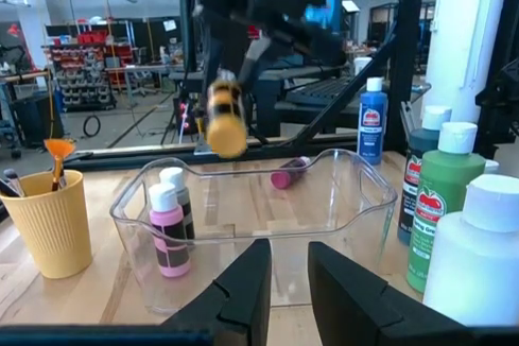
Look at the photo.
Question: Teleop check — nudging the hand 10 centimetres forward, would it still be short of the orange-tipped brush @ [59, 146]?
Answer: yep

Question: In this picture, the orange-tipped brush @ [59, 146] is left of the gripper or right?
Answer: left

